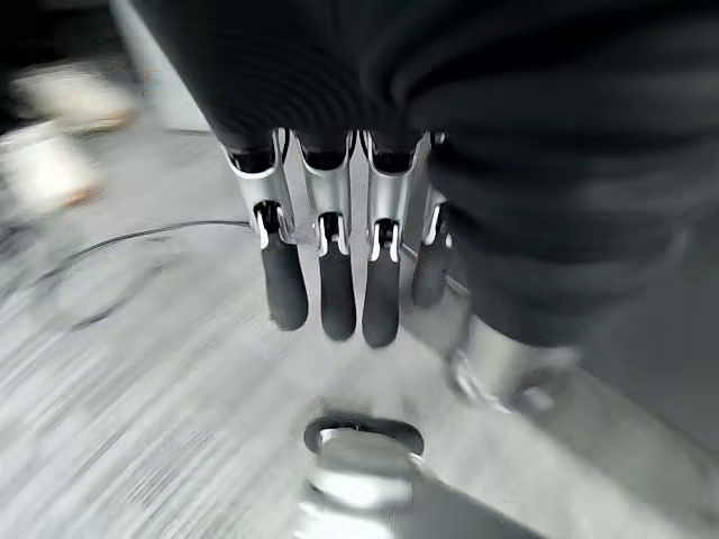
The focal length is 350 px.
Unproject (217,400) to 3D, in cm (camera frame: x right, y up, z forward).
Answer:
(-23.2, -17.4, 56.1)

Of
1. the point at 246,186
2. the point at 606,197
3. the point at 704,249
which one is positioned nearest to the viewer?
the point at 606,197

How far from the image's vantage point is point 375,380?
0.594 meters

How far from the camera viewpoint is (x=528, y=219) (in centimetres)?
8.7

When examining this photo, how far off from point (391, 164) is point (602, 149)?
0.062m

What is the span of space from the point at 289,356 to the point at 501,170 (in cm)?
56.2

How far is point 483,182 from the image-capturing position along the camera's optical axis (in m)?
0.087

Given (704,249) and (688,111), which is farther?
(704,249)

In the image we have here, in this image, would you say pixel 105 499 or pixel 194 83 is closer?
pixel 194 83

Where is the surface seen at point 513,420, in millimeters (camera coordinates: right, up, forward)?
(247, -216, 584)

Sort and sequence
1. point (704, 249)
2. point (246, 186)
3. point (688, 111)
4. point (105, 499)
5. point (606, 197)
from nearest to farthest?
point (688, 111) < point (606, 197) < point (246, 186) < point (704, 249) < point (105, 499)

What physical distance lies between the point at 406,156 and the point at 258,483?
543 mm

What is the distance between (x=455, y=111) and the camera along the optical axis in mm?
66

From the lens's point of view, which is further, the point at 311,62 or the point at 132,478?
the point at 132,478

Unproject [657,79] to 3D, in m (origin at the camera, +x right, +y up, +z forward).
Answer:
(0.039, 0.028, 0.046)

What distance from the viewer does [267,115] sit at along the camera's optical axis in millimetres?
79

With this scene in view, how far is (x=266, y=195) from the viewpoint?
0.406 feet

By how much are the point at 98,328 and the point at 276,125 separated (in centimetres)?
68.0

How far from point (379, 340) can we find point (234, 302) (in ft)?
1.834

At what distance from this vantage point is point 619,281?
12.2 cm

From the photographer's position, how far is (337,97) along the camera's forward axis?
0.237 ft

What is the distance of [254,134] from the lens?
3.53 inches

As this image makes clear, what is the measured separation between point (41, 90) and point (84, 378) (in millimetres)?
719
